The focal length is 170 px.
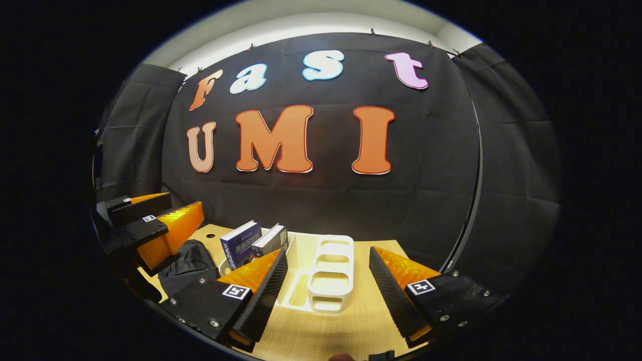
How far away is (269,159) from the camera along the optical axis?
2.204 ft

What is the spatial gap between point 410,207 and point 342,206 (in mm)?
310

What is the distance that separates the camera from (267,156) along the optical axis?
67.1 centimetres

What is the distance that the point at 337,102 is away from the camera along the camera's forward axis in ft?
1.85

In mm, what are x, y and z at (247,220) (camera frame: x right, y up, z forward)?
(-407, -223, 802)

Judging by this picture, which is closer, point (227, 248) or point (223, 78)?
point (227, 248)

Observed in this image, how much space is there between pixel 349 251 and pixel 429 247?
59.8cm

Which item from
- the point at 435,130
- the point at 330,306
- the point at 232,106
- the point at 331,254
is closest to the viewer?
the point at 330,306

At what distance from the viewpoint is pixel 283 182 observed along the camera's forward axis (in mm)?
695

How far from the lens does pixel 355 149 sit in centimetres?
60.7

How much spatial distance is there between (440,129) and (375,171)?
1.227ft

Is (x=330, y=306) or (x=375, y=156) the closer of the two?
(x=330, y=306)

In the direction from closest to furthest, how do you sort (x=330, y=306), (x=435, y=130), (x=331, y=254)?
(x=330, y=306), (x=331, y=254), (x=435, y=130)

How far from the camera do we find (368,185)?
0.65 meters

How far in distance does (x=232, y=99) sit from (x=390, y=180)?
2.868 feet

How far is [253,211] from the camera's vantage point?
0.77 m

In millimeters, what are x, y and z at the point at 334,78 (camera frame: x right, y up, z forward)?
(53, 504, 537)

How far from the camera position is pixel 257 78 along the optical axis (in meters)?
0.58

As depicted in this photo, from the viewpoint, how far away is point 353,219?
70.4cm

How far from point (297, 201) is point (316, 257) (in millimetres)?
360

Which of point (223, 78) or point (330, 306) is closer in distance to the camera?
point (330, 306)

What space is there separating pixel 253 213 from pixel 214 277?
457 mm

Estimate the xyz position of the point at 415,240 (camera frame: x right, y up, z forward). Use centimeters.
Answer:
(47.7, -32.1, 68.2)
